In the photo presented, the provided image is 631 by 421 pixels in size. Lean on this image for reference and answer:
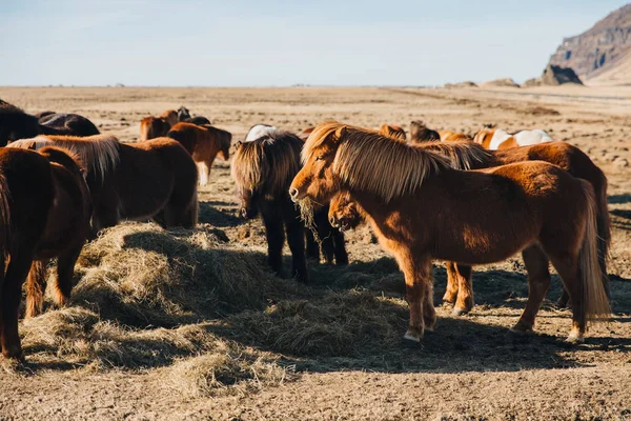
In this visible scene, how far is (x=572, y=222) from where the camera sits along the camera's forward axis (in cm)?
579

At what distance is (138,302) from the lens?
6.16m

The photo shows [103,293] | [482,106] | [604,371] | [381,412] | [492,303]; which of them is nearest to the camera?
[381,412]

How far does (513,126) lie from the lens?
2945cm

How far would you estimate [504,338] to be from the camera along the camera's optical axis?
6129mm

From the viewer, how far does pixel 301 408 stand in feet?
14.0

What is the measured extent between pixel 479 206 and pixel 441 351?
4.25 ft

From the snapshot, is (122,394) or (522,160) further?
(522,160)

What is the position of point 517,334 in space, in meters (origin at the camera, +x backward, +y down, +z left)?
(-6.22, 1.16, -1.90)

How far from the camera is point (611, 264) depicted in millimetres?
8969

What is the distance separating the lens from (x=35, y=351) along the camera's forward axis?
520 cm

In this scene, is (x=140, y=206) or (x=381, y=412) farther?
(x=140, y=206)

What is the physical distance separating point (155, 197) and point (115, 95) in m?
68.9

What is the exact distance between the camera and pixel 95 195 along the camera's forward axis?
743 centimetres

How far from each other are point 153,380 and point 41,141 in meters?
3.58

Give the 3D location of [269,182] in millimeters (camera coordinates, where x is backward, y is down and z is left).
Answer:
(-7316, -307, 504)

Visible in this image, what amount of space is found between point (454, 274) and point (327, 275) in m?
1.68

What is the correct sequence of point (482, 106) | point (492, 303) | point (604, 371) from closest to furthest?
point (604, 371), point (492, 303), point (482, 106)

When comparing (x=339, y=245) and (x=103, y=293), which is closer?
(x=103, y=293)

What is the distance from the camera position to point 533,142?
10523 millimetres

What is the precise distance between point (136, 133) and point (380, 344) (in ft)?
68.1

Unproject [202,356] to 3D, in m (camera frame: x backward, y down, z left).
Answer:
(-5.06, 1.11, 0.86)

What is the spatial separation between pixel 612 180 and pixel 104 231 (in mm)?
12556
